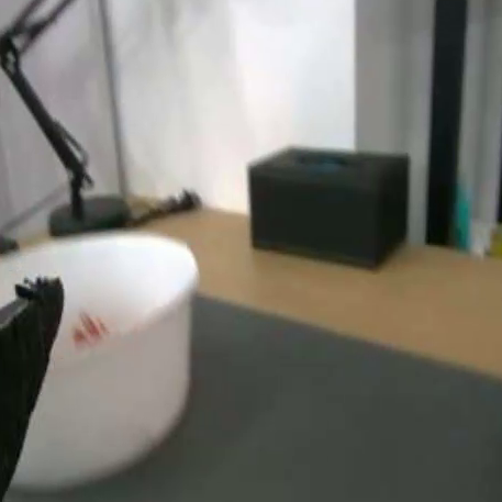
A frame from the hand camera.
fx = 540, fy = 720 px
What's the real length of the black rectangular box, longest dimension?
about 22 cm

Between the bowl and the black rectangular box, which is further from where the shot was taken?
the black rectangular box

